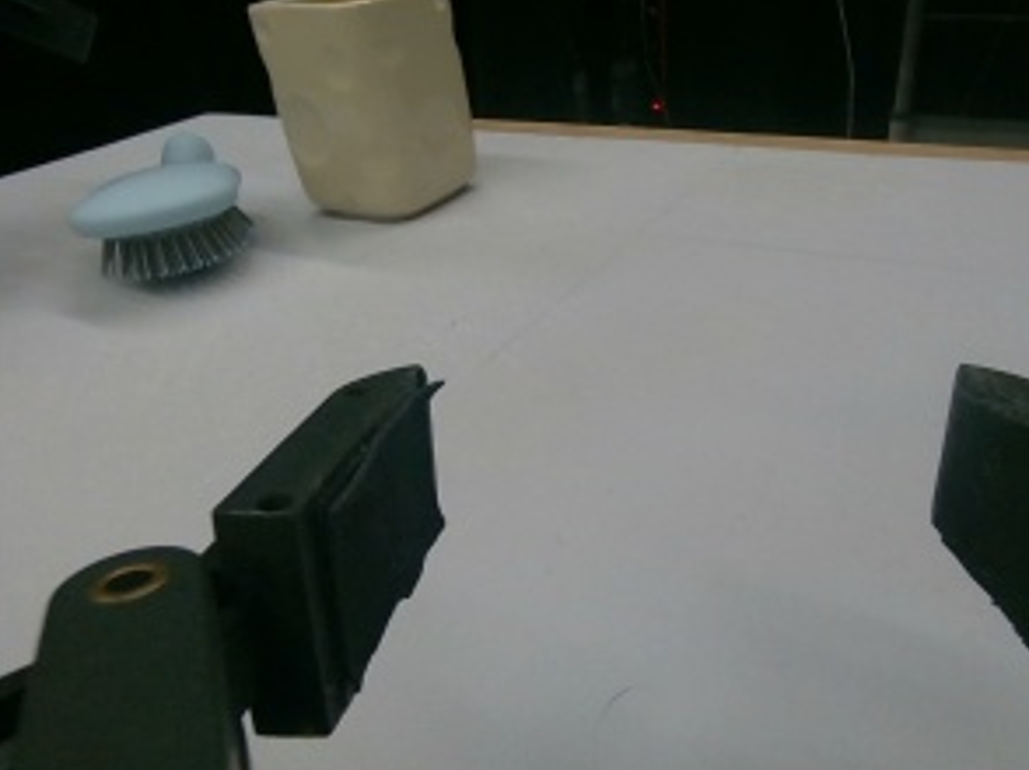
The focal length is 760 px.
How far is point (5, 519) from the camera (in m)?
0.220
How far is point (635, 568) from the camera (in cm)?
18.8
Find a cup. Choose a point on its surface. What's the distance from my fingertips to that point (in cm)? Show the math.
Where the fingertips would meet: at (685, 439), depth ≈ 11.2 cm
Cup: at (355, 43), depth ≈ 35.4 cm
Ahead = object depth − fingertip depth = 35.4 − 11.2 = 24.2 cm
Right of the fingertips ≈ -13.5 cm
Down from the fingertips ≈ -17.1 cm
Straight-line distance = √(ahead² + right² + down²) = √(24.2² + (-13.5)² + (-17.1)²) = 32.6 cm
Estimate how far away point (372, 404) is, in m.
0.087
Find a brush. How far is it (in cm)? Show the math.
Position in the image: (166, 215)
Opposite edges: (134, 171), (204, 268)
Apparent size = √((204 − 134)² + (268 − 171)²) = 120 px
True size ≈ 5.4 cm
Depth = focal length × true size ÷ apparent size = 760 × 5.4 ÷ 120 = 34.2 cm
